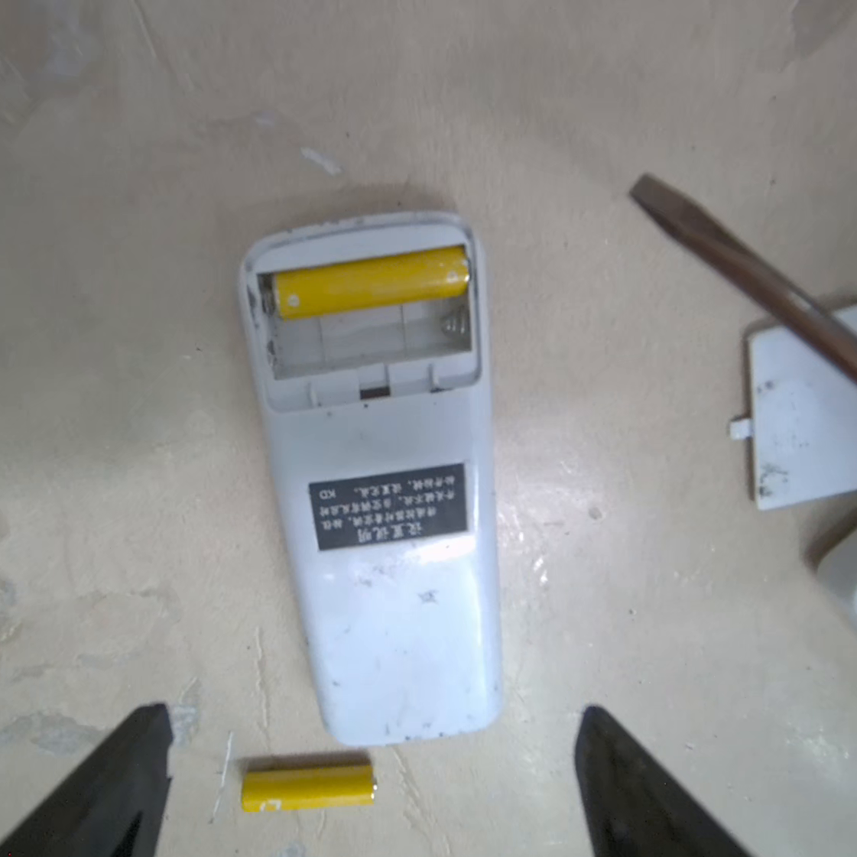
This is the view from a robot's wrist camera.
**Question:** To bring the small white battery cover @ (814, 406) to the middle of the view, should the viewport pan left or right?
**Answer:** right

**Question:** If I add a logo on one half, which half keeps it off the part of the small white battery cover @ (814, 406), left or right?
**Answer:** left

